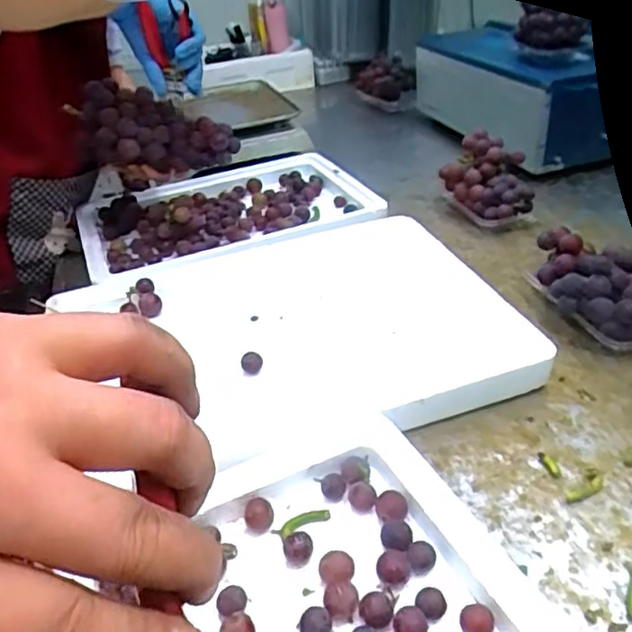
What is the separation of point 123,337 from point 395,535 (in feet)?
1.225

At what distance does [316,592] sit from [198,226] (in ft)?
1.994

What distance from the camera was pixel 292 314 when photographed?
0.750m

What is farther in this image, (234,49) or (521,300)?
(234,49)

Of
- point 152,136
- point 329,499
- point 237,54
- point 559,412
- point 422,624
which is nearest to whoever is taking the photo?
point 422,624

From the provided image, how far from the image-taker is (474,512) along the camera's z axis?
1.719 ft

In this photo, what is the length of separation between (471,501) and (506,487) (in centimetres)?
3.6

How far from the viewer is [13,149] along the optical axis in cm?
84.9

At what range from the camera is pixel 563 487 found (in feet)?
1.760

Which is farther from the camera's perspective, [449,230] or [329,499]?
[449,230]

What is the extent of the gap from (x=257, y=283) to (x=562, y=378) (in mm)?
377

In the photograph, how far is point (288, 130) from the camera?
1139 millimetres

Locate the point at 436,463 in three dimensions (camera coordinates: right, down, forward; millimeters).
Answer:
(112, 137, 567)

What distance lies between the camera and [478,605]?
42.3 centimetres

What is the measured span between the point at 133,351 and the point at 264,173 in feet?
3.251

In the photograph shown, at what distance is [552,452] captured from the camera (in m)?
0.568

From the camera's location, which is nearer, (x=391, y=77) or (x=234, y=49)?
(x=391, y=77)

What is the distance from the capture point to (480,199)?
3.004 ft

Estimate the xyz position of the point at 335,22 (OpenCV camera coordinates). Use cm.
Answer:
(5.0, -75.6, 157.0)

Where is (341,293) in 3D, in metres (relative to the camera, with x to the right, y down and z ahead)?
(0.033, -0.029, 0.774)

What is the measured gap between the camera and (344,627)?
1.422ft

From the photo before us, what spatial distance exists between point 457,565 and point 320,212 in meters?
0.643

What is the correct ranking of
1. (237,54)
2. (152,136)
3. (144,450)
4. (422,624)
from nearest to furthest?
(144,450) < (422,624) < (152,136) < (237,54)
